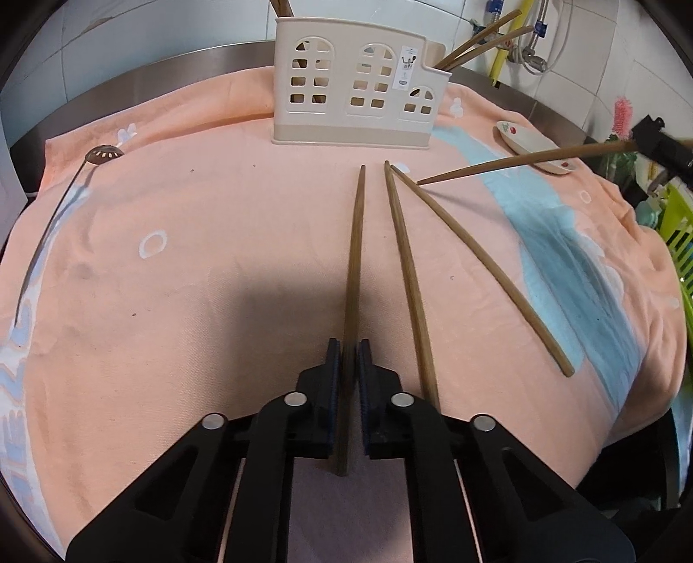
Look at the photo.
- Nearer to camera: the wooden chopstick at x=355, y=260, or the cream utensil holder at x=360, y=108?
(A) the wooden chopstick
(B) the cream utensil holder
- A
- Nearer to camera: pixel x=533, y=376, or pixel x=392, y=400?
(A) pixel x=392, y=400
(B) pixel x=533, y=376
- A
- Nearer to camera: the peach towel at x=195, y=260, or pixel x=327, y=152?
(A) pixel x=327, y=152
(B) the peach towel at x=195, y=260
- B
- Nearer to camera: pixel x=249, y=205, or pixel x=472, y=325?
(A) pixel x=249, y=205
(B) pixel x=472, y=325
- B
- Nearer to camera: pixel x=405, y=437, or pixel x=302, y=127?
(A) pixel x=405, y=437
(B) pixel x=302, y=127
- A
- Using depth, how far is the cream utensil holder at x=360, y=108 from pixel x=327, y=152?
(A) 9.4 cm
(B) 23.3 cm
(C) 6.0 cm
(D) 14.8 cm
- C
